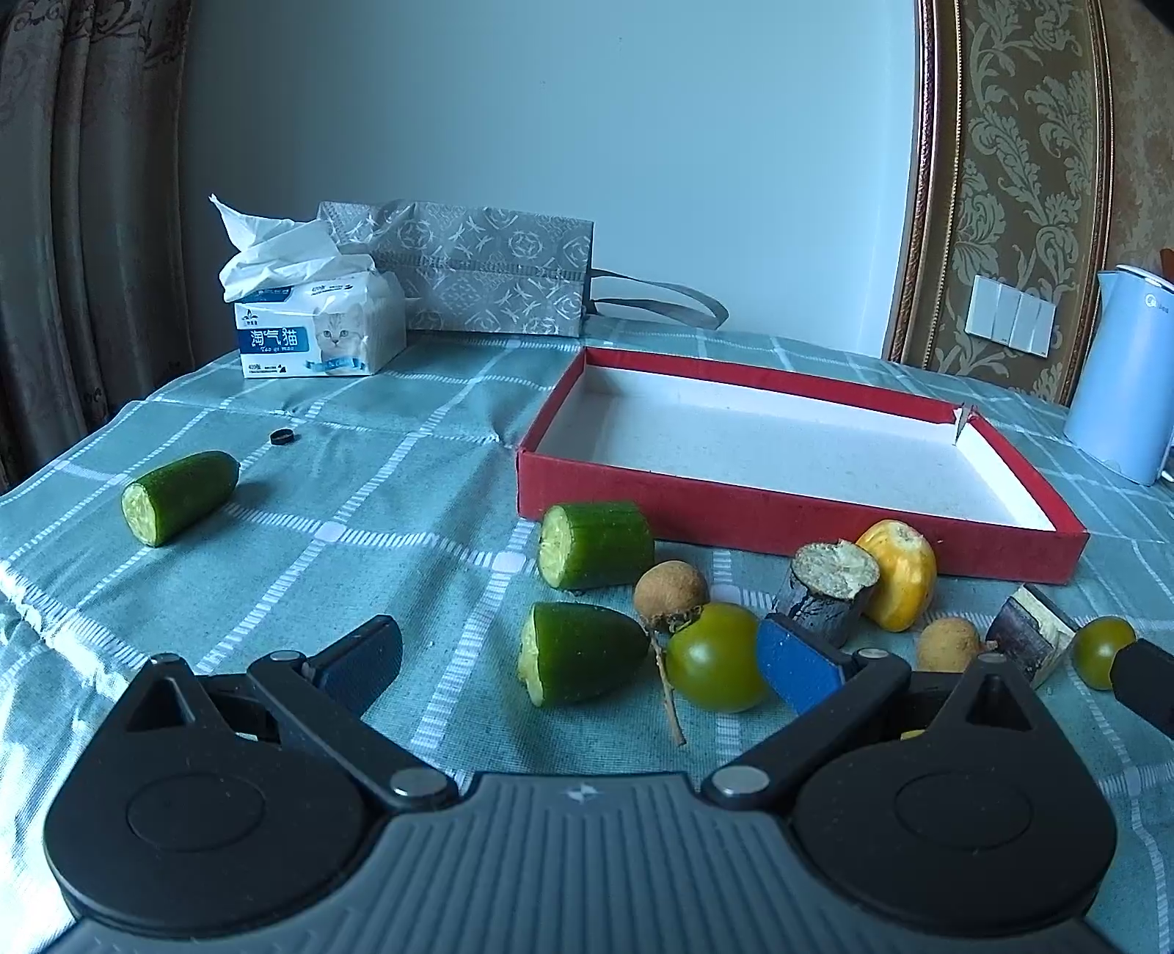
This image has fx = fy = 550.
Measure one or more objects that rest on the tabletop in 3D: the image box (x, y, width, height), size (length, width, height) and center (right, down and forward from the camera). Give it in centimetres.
green cucumber piece: [517, 602, 132, 105]; [3.9, 2.1, 3.1]; [-0.1, 5.7, 16.2] cm

